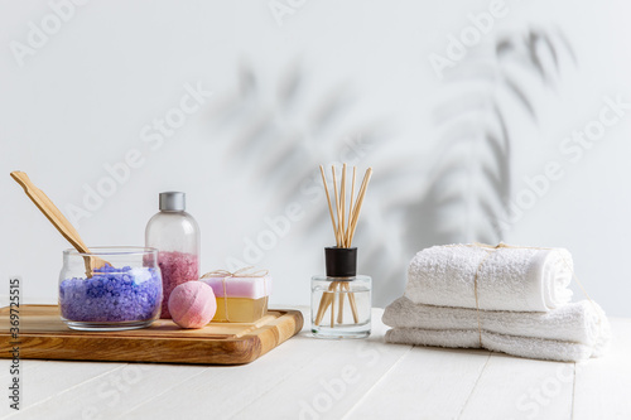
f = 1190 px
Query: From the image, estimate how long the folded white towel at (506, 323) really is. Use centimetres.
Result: 24.5 centimetres
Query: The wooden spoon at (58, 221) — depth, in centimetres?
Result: 134.3 centimetres
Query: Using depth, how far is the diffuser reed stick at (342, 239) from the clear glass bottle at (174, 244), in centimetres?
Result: 20.3 centimetres
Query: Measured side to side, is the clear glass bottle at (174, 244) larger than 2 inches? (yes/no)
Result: yes
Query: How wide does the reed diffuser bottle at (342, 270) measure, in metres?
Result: 0.068 metres
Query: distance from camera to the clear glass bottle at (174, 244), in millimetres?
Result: 1430 millimetres
